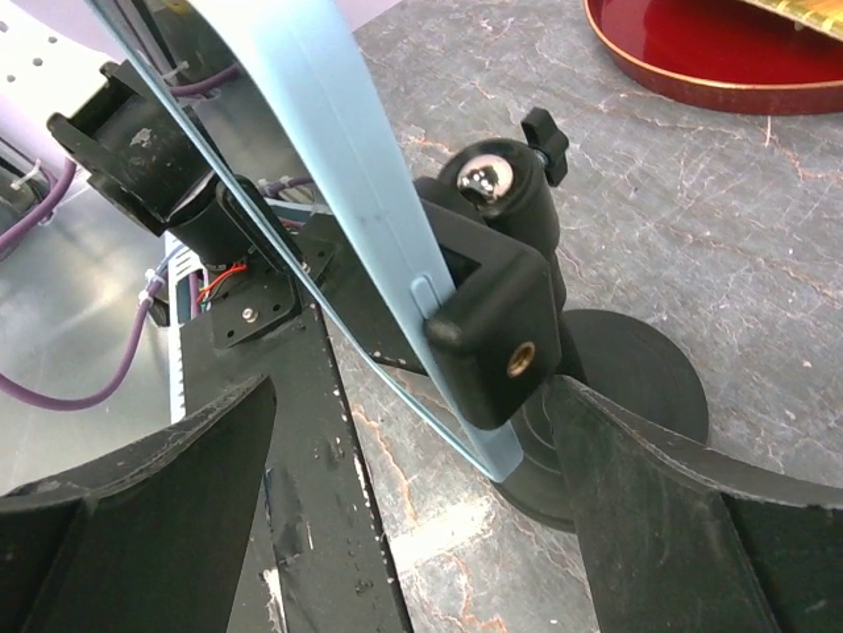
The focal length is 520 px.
Which way is the glossy deep-red round plate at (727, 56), left or right of the gripper jaws? Format: JSON
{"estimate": "right"}
What distance along the pointing axis separates the jaws from the glossy deep-red round plate in centimeters? Round it. Format: JSON
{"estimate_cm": 26}
